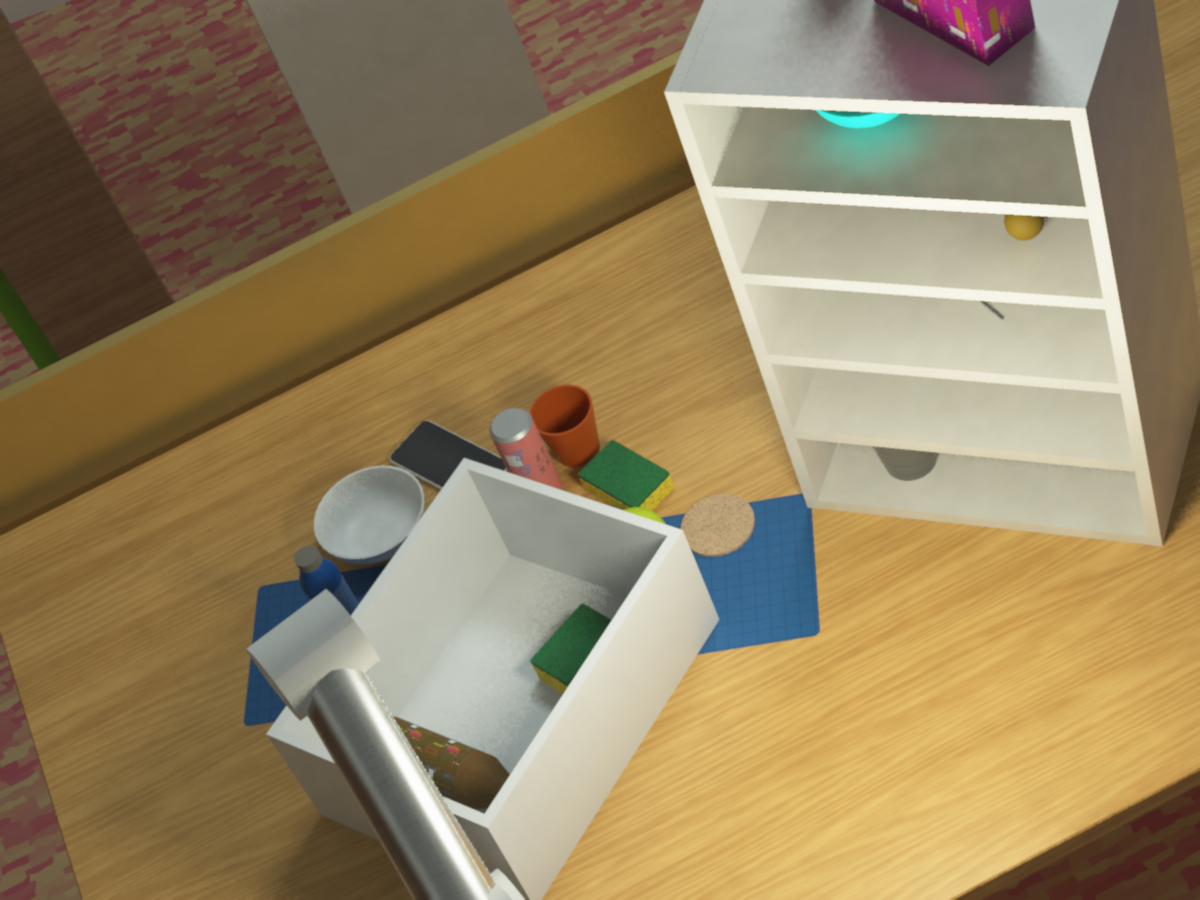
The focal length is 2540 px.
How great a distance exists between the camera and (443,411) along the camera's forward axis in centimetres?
320.4

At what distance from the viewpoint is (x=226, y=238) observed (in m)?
4.87

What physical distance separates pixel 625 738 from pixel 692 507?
0.34 metres

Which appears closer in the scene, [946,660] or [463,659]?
[946,660]

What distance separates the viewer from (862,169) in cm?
250.3

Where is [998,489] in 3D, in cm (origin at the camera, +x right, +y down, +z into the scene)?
(45.0, 4.5, 287.1)

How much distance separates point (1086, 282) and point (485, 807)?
865mm

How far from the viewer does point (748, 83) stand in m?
2.43

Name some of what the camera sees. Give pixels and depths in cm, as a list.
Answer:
- bowl (369, 514): 312.2 cm
- coaster (718, 525): 296.3 cm

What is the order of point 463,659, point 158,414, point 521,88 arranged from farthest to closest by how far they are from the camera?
point 521,88
point 158,414
point 463,659

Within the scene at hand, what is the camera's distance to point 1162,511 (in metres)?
2.76

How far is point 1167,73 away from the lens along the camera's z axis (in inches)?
127.22

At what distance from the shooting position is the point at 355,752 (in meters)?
2.21

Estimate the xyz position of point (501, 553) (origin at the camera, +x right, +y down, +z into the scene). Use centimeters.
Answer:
(-11.6, 12.2, 300.6)

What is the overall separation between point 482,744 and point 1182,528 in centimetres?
81.2

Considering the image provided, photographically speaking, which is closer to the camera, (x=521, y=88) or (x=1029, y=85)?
(x=1029, y=85)

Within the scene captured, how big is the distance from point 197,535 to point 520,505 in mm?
505

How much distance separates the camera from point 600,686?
2698 millimetres
